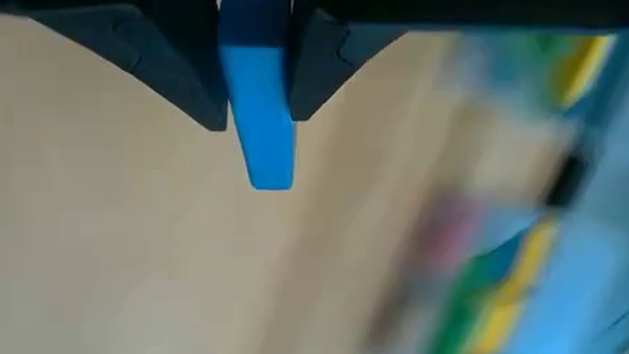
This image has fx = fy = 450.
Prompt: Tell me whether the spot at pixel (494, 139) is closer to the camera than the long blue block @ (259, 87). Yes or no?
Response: no

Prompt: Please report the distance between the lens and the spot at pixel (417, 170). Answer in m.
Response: 0.341

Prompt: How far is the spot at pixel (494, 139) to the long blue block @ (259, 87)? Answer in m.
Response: 0.313

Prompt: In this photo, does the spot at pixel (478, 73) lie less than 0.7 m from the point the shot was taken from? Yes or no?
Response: yes

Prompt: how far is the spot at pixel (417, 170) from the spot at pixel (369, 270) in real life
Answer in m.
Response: 0.088

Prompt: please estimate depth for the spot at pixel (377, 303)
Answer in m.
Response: 0.371

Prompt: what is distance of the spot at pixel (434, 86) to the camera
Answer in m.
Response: 0.322

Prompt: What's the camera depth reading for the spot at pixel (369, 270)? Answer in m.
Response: 0.355

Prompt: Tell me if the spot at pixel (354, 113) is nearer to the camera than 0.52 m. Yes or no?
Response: yes

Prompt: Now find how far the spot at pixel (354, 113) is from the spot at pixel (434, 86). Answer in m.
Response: 0.066

